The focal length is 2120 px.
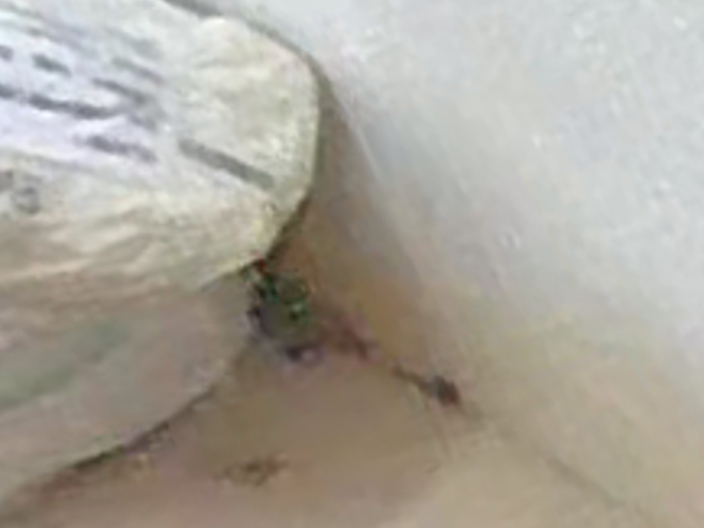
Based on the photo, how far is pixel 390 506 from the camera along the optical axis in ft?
4.930

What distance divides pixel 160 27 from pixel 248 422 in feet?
1.022

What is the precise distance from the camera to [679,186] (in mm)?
1418

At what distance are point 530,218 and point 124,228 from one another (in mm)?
322

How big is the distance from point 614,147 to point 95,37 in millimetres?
352

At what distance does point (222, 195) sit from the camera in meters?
1.346

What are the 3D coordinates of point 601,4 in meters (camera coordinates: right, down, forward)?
(0.157, -0.164, 1.356)

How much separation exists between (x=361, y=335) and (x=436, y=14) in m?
0.267

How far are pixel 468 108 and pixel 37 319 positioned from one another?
336 mm

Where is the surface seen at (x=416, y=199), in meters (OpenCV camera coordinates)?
(0.045, -0.045, 1.494)

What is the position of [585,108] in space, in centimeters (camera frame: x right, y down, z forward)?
(15.4, -10.3, 141.7)

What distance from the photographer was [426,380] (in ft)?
5.078

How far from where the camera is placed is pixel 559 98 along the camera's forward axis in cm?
142.0

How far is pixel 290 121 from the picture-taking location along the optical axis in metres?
1.403

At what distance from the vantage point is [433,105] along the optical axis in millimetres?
1449

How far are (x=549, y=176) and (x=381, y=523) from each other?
0.886 feet

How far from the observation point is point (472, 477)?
1.513 meters

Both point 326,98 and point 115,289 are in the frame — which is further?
point 326,98

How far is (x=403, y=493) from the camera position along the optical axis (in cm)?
150.8

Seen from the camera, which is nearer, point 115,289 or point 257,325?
point 115,289
